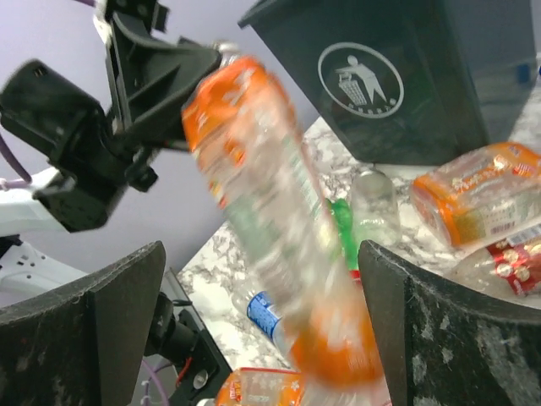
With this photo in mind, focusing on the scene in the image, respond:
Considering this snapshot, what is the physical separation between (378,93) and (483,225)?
22.1 centimetres

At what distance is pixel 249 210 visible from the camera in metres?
0.182

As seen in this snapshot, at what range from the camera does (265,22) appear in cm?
46.9

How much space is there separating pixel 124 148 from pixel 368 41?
309 millimetres

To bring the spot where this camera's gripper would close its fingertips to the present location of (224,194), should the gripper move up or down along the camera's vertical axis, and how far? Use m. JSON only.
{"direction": "up", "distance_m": 0.026}

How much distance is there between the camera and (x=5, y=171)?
64.6cm

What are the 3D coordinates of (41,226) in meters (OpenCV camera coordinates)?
(-0.257, 0.023, 0.364)

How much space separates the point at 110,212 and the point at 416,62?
387 mm

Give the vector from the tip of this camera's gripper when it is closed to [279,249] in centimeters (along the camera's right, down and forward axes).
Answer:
(0.9, 0.4, 2.6)

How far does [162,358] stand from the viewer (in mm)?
634

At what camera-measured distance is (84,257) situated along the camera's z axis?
29.61 inches

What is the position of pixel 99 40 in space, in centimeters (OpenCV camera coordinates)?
(-35.5, -33.8, 67.0)

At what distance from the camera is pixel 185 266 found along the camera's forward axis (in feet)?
2.719

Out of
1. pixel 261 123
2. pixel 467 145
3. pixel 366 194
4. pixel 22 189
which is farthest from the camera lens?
pixel 366 194

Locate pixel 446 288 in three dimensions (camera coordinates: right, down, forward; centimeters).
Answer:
(4.6, 2.2, 8.8)

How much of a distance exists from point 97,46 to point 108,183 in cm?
50.3

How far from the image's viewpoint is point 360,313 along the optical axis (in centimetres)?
16.0

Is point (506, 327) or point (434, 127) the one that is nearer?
point (506, 327)

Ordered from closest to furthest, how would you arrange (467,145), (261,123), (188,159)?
(261,123) < (467,145) < (188,159)

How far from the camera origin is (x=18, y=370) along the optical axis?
6.5 cm

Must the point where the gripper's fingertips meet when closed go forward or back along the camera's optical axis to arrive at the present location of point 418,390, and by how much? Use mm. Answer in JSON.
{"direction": "back", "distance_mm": 61}

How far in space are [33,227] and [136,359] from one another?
0.339 meters

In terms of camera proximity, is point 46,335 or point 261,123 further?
point 261,123

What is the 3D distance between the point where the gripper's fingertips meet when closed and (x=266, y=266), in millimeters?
34

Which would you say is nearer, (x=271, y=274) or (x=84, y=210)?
(x=271, y=274)

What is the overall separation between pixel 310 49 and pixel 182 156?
17.67 inches

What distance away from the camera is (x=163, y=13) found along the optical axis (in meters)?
0.284
